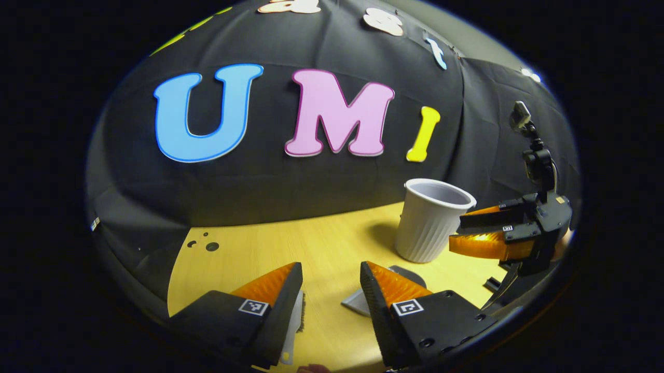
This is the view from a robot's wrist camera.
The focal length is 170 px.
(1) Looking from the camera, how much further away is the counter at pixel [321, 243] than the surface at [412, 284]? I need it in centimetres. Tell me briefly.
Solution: Roughly 42.6 cm farther from the camera.
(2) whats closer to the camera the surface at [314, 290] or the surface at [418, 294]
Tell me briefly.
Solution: Looks like the surface at [418, 294].
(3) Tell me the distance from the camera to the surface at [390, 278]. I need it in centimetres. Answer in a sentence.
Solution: I'd estimate 10.3 cm.
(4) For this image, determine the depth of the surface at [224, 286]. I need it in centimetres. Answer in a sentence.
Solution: That's 28.4 cm.
